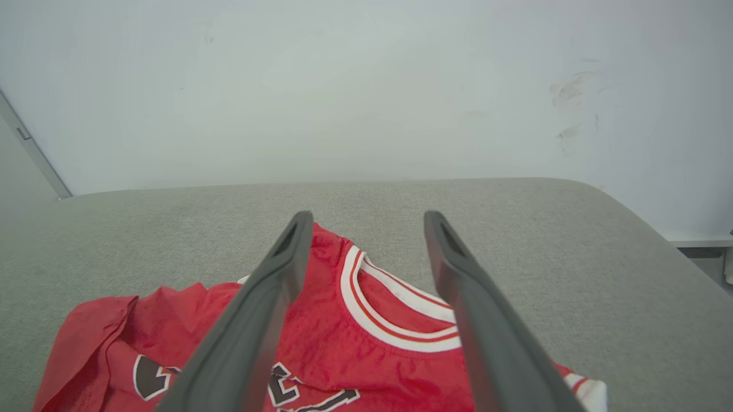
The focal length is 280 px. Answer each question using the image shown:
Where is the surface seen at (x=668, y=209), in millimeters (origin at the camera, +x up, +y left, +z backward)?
(-17, -746, -648)

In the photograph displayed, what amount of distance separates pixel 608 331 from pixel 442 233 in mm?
252

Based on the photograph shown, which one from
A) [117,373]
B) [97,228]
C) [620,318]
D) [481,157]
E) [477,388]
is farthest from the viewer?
[481,157]

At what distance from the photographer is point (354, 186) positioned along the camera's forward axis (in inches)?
18.93

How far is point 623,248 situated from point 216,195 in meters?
0.60

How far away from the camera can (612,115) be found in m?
0.56

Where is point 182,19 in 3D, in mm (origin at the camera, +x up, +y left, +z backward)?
(375, 374, -549)

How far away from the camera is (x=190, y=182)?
75.5cm

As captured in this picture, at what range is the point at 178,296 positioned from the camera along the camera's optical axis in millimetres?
226

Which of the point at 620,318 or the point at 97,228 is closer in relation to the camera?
the point at 620,318

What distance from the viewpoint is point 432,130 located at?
617mm

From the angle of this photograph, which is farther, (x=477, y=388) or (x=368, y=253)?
(x=368, y=253)

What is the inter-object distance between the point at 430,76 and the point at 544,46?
216 millimetres

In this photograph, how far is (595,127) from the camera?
575mm

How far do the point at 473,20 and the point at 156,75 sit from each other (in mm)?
685

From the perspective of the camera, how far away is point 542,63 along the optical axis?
527mm

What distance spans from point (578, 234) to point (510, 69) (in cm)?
36.4

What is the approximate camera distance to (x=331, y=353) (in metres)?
0.22

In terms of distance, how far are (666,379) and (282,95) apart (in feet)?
2.27

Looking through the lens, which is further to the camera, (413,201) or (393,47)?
(393,47)

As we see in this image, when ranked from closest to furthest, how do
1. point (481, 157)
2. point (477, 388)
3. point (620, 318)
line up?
point (477, 388), point (620, 318), point (481, 157)

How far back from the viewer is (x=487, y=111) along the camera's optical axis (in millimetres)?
584

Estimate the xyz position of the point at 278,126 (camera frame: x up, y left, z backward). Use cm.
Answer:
(17.8, 20.2, -64.7)
